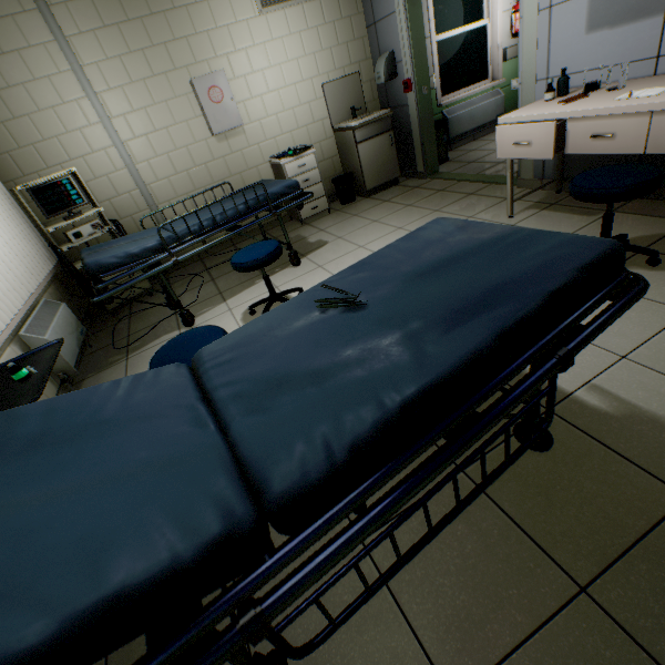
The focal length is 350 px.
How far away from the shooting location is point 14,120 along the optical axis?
359cm

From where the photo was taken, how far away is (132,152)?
4.14m

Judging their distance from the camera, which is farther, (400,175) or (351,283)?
(400,175)

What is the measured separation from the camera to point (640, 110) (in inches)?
81.7

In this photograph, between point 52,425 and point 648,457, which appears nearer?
point 52,425

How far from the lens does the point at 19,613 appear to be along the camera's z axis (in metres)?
0.53

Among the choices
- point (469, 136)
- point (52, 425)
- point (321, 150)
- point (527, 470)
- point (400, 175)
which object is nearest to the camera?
point (52, 425)

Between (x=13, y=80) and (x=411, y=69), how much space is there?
435 cm

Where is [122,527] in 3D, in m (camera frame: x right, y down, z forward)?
(-0.39, 0.36, 0.66)

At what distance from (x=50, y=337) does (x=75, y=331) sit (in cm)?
51

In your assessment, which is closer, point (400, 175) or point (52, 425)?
point (52, 425)

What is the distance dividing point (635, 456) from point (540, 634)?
750mm

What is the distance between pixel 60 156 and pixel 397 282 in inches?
179

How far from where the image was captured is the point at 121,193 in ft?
14.0

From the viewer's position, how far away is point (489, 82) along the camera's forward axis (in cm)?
597

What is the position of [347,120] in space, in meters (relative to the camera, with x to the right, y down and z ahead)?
(0.21, -3.06, 5.08)

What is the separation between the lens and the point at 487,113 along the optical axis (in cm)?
592

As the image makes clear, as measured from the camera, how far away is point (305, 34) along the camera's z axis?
14.5ft

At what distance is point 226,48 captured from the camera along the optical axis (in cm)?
413

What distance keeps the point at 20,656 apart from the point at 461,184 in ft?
16.5

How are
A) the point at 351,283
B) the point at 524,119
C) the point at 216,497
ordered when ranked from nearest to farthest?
the point at 216,497 < the point at 351,283 < the point at 524,119

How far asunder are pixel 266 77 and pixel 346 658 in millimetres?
5459

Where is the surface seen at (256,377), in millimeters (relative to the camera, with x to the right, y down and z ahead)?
(-221, 130, 1022)
